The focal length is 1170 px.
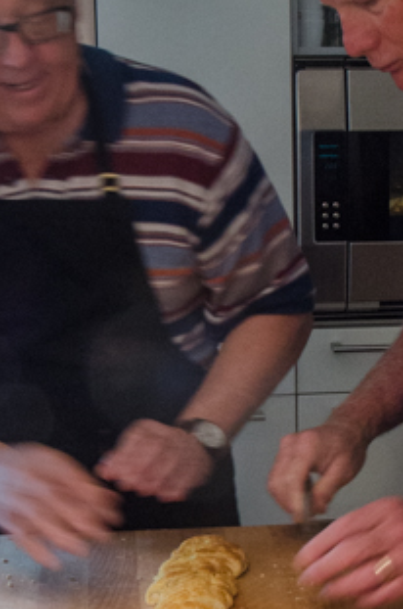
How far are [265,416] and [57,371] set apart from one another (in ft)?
4.31

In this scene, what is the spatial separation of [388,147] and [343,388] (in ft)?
2.10

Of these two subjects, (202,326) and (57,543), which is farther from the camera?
(202,326)

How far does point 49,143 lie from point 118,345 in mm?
324

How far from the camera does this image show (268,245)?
180 cm

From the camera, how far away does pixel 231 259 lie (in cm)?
182

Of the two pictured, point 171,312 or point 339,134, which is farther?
point 339,134

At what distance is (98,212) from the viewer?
1828 mm

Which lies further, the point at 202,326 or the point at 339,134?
the point at 339,134

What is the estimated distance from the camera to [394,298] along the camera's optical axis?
3.10 m

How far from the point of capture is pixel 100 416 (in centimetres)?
186

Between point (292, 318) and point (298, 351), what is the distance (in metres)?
0.07

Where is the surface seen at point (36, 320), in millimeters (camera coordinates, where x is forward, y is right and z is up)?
(1839, -258, -25)

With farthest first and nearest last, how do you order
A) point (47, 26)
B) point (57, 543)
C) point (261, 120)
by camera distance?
point (261, 120)
point (47, 26)
point (57, 543)

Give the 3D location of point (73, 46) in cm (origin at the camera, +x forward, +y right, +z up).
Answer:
(175, -19, 37)

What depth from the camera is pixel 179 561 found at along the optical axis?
1.41m

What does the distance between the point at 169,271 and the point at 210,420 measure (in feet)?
0.92

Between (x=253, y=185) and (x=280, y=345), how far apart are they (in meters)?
0.26

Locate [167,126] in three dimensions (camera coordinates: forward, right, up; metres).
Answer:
(1.80, -0.05, 0.27)

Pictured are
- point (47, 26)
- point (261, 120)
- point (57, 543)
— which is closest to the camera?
point (57, 543)

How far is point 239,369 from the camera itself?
1.73 metres

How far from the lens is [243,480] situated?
3085 millimetres

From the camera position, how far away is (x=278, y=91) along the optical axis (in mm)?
3046
